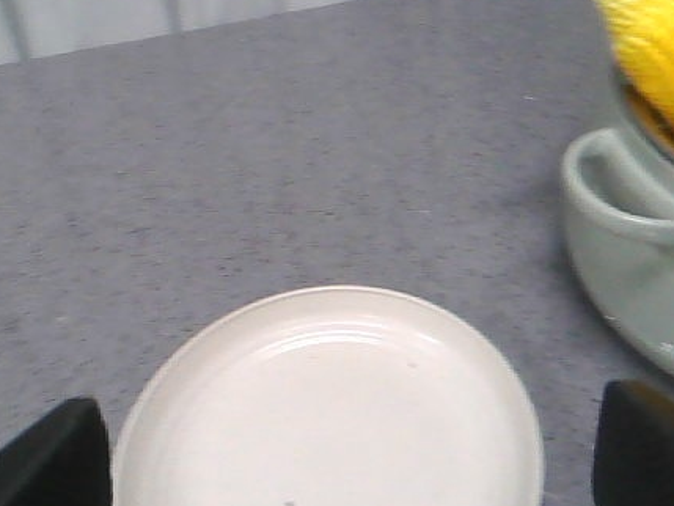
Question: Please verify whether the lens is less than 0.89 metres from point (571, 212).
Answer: yes

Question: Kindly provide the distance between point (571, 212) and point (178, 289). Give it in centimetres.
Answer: It's about 23.7 centimetres.

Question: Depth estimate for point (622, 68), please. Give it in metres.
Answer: Roughly 0.365 metres from the viewpoint.

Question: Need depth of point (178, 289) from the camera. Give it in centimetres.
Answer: Roughly 47.9 centimetres.

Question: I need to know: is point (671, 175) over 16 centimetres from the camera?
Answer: yes

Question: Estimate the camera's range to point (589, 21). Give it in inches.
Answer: I'd say 26.2 inches.

